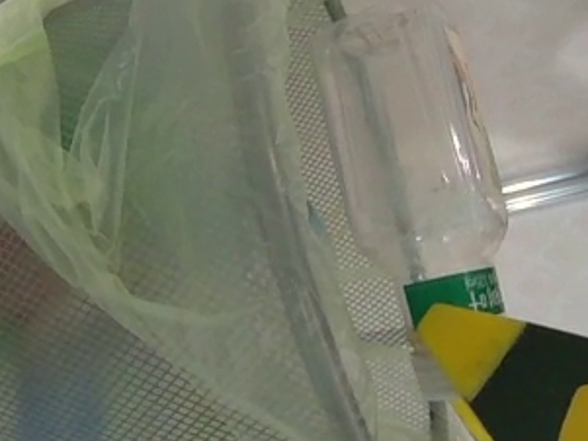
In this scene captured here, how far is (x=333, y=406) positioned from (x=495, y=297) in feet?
0.438

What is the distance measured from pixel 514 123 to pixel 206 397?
693mm

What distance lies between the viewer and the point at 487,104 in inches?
32.34

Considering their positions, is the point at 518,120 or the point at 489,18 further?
the point at 518,120

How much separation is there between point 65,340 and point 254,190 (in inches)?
3.43

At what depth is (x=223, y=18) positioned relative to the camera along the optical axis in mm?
204

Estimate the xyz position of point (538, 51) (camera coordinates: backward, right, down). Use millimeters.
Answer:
(-755, 226, -160)

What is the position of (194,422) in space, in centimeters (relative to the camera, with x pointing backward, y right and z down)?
(-24.2, -3.2, 6.4)

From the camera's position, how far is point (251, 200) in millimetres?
204

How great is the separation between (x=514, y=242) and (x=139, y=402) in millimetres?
770

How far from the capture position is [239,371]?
21.4cm

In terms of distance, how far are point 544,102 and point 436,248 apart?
552 millimetres

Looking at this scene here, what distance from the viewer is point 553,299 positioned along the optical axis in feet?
2.971

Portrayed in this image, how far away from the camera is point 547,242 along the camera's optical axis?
935 mm

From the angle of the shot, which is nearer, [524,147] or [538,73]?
[538,73]

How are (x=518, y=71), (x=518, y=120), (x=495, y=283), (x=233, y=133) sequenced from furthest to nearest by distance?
(x=518, y=120) > (x=518, y=71) > (x=495, y=283) > (x=233, y=133)

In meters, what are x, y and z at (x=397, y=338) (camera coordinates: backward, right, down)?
(-0.418, 0.053, 0.062)

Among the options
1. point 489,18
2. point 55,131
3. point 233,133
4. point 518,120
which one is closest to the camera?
point 233,133

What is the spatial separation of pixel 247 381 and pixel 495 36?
1.942 ft

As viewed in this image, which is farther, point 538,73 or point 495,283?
point 538,73

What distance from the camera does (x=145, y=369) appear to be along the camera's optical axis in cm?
23.6

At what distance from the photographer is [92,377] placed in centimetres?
24.3

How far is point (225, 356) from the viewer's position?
8.36 inches
